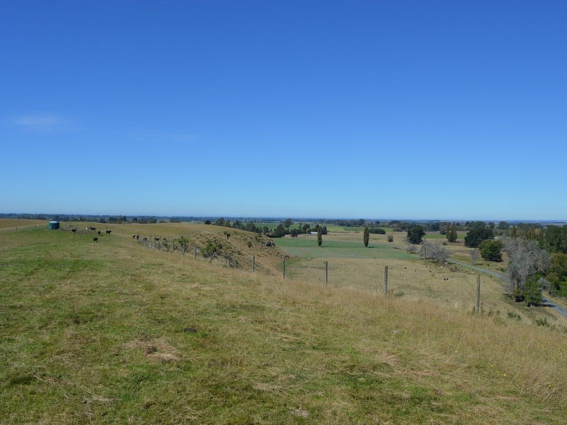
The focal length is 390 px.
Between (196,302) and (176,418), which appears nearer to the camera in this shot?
(176,418)

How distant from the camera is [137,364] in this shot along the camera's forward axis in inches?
306

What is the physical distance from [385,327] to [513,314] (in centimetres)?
1134

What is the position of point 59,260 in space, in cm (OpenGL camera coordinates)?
(-1273, -277, -2212)

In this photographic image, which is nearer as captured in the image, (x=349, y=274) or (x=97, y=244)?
(x=97, y=244)

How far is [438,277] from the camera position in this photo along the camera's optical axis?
69.9 meters

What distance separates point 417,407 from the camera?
6.73 metres

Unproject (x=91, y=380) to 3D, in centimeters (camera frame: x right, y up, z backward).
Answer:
(-340, -297, -690)

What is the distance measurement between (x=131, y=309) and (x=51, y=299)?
290 cm

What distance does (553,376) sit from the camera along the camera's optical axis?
844 cm

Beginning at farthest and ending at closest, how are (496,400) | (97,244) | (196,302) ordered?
(97,244) > (196,302) > (496,400)

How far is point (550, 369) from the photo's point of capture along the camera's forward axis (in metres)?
8.73

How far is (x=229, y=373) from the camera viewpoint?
7641 mm

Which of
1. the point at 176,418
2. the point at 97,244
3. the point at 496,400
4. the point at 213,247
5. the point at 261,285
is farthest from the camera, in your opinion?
the point at 213,247

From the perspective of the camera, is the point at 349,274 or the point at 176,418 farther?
the point at 349,274

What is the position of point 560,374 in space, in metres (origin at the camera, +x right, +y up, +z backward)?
(5.91, -3.47, -8.55)

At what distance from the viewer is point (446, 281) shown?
214 ft

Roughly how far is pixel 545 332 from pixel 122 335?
46.9 feet

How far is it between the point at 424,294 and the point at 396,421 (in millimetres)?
44909

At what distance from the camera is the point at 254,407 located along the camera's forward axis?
6329 millimetres

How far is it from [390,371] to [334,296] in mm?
8630

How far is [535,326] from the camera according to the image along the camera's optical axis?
15.8 m

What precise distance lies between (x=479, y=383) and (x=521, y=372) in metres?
1.27
